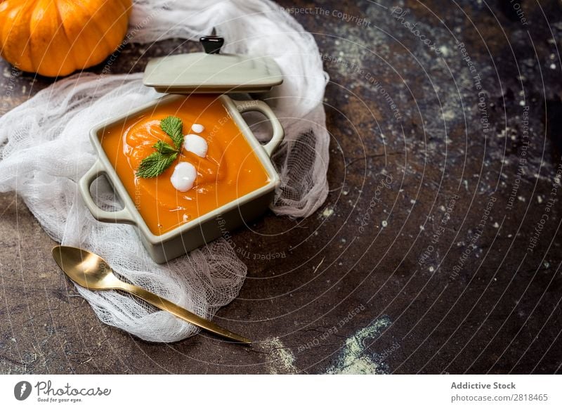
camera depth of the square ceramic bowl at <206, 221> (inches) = 23.8
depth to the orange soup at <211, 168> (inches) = 24.0
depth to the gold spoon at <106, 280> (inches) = 25.0
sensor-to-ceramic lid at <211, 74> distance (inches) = 24.7
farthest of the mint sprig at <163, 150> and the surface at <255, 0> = surface at <255, 0>
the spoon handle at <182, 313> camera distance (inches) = 24.8
